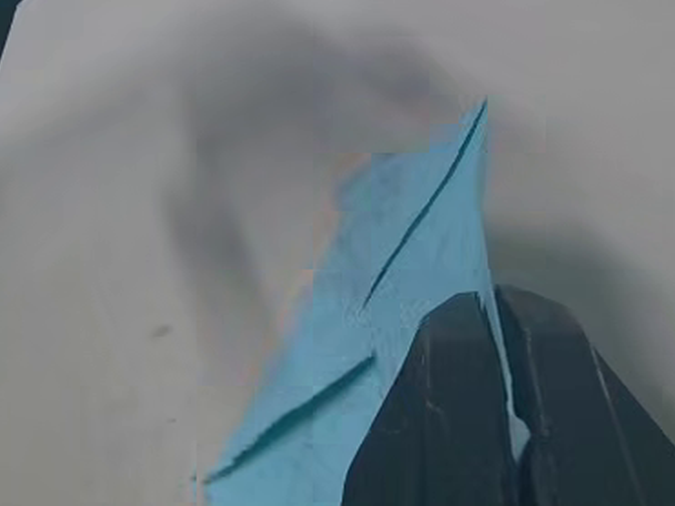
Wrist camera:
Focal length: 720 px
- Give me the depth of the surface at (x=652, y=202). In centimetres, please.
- 13.0 cm
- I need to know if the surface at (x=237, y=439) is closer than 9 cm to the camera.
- no
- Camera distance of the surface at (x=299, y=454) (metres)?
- 0.132 m
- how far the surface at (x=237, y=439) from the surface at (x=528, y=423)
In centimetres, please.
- 9.2 cm
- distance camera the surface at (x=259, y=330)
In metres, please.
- 0.171 m
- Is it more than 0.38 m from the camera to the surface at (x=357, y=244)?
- no
